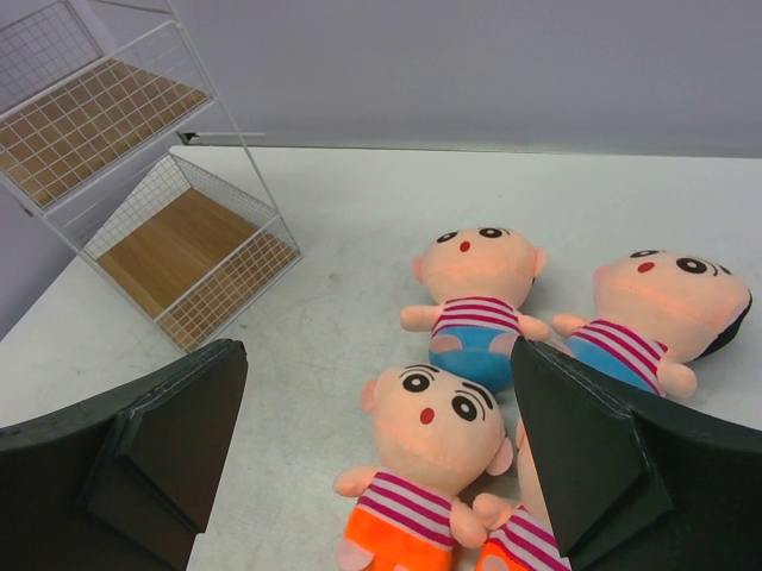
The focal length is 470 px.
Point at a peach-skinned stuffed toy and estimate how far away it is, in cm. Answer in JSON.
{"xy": [478, 273], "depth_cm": 44.1}
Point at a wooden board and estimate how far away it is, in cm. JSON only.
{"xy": [67, 136], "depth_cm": 38.2}
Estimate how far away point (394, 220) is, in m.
0.641
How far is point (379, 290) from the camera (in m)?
0.571
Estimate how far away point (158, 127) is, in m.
0.435
